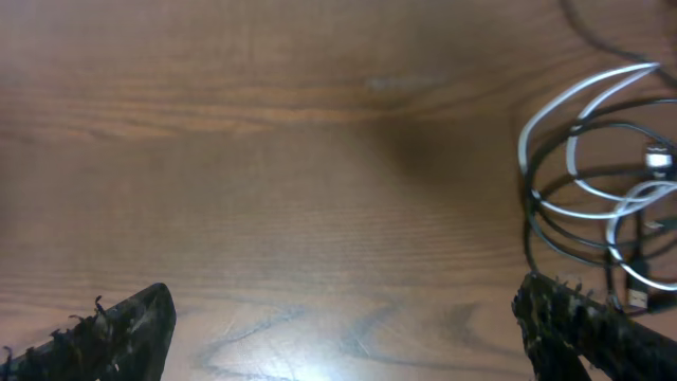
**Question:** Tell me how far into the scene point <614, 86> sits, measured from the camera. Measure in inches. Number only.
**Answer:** 13.5

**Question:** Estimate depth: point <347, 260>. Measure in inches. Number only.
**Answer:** 12.8

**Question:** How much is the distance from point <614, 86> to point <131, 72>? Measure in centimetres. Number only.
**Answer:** 51.5

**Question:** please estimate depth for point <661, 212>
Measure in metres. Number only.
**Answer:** 0.314

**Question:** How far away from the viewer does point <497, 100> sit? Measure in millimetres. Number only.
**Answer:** 349

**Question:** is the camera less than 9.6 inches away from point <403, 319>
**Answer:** no

